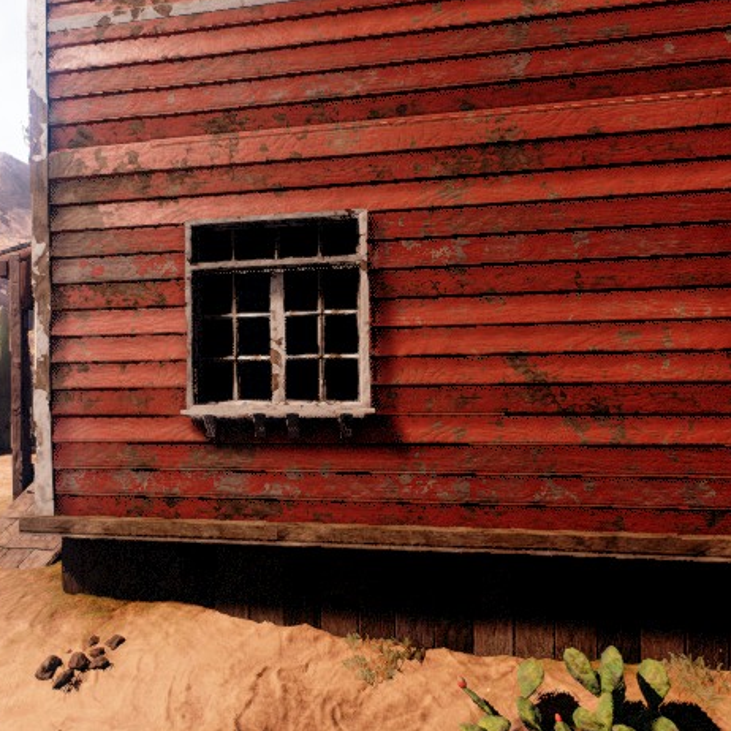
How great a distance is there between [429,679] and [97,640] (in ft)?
7.91

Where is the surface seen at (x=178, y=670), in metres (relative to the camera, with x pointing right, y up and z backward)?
(-1.28, -2.06, -3.34)

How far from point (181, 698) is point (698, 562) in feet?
11.8

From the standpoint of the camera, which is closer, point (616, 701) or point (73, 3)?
point (616, 701)

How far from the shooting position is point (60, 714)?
9.74 ft

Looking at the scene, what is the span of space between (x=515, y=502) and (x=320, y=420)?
150cm

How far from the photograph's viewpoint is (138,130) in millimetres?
3917

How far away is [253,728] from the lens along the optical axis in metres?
2.97

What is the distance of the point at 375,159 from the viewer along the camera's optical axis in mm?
3761

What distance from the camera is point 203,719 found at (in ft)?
9.91

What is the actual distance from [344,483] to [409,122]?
8.83 ft

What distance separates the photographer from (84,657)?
131 inches

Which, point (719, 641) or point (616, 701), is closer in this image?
point (616, 701)

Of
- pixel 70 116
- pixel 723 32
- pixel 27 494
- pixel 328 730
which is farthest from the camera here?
pixel 27 494

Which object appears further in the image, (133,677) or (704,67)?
(704,67)

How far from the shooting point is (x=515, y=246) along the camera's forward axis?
12.1 ft

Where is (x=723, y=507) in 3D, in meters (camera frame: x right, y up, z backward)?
(2.37, -0.94, -3.55)

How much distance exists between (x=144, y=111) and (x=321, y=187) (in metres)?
1.57

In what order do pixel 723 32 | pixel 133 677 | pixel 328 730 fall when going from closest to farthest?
pixel 328 730 → pixel 133 677 → pixel 723 32

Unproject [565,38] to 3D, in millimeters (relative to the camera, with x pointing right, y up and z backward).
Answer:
(1379, 2275, -3641)

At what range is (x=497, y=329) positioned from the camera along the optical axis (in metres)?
3.69

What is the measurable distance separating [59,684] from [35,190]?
3.65 m

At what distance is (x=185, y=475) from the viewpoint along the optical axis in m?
3.88
